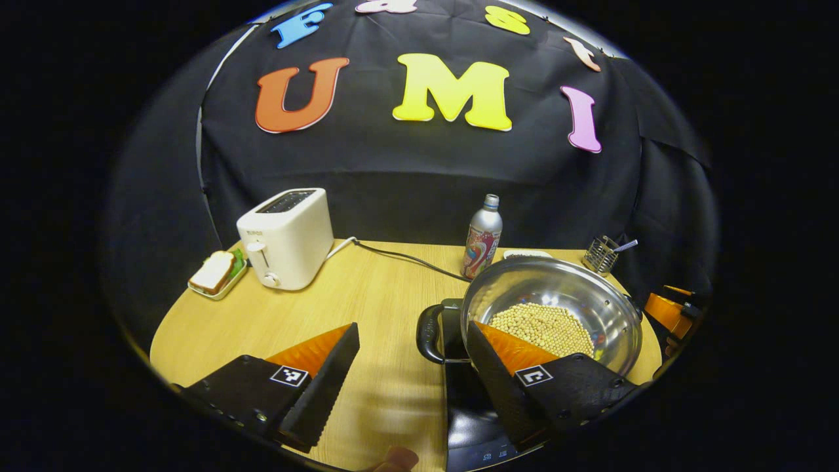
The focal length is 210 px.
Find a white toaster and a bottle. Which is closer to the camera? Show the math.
White toaster: pixel (286, 236), depth ≈ 28.2 cm
Bottle: pixel (485, 225), depth ≈ 33.8 cm
Comparison: 28.2 < 33.8
Closer: white toaster
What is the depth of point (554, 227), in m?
0.620
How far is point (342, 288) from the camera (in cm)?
35.1
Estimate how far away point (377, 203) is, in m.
0.579
